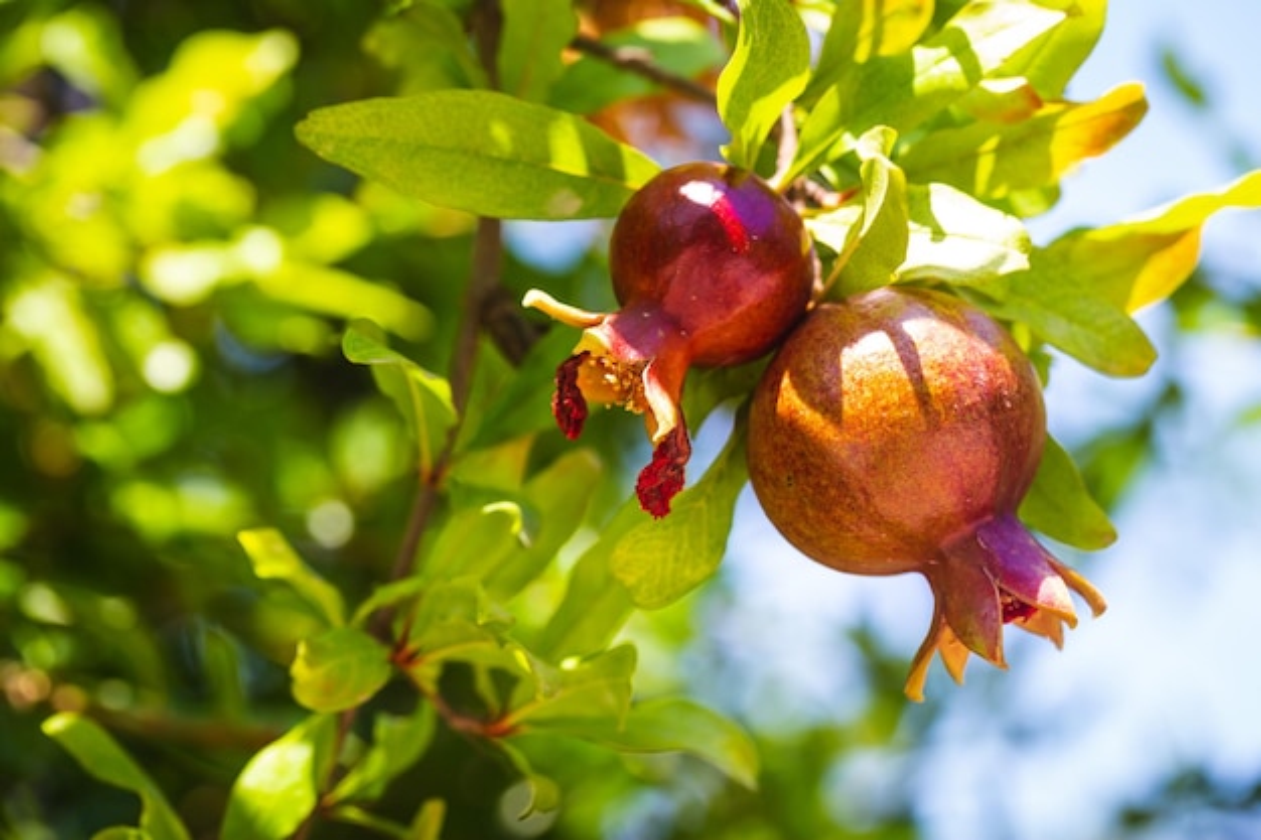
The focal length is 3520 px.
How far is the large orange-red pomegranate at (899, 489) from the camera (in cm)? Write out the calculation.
Edges: (860, 295), (1002, 667)
True size: about 7.5 cm
Size in the image = sqrt((1002 - 860)^2 + (667 - 295)^2) = 398 px
Depth = focal length * true size / size in the image = 3520 * 7.5 / 398 = 66.3 cm
